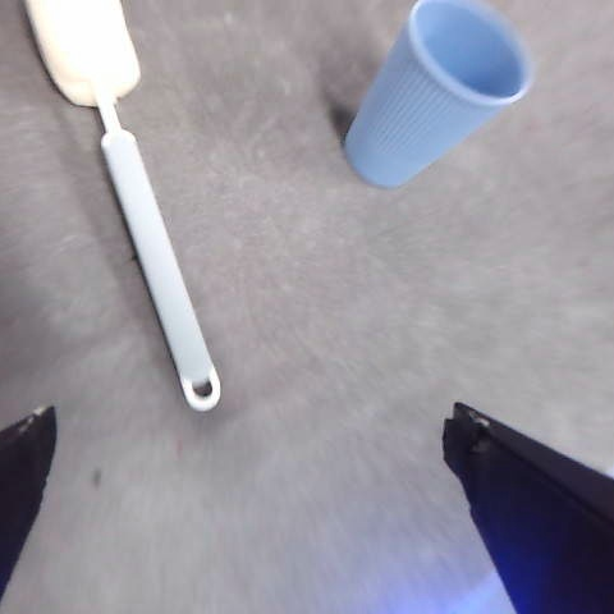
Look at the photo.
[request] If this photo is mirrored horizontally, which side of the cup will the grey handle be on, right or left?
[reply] right
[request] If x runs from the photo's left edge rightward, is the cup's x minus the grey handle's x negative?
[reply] no
